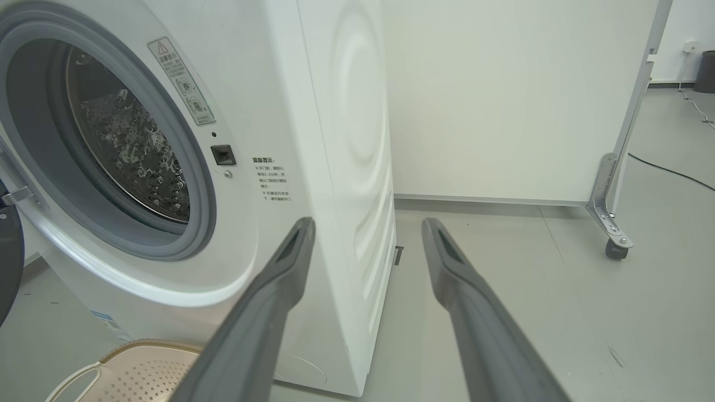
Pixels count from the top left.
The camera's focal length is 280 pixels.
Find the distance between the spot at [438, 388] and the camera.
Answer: That's 506mm.
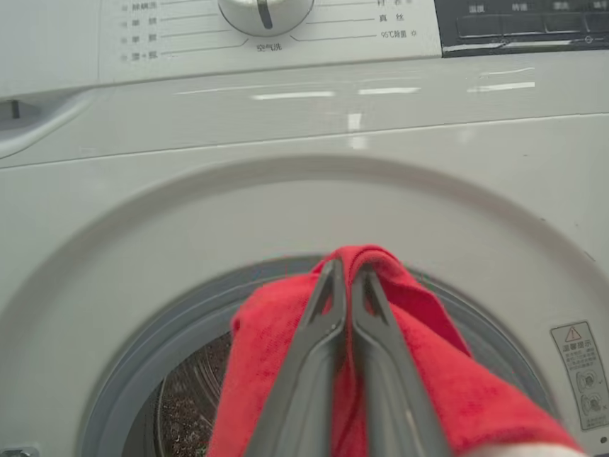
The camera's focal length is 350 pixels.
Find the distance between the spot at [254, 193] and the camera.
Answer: That's 217mm.
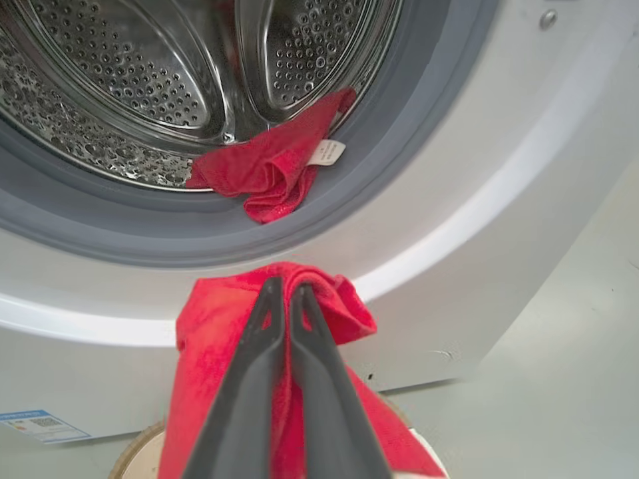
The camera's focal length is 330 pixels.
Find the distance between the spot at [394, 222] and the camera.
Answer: That's 240mm.
